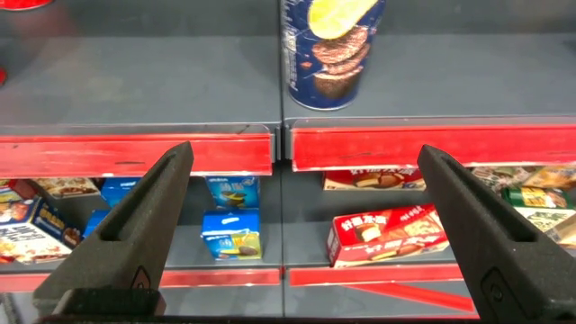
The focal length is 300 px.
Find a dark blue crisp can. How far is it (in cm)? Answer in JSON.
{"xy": [328, 26], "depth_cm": 20.1}
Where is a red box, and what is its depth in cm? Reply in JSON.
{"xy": [374, 237], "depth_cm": 47.3}
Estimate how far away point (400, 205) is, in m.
0.597
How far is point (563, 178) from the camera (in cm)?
53.7
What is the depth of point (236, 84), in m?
0.284
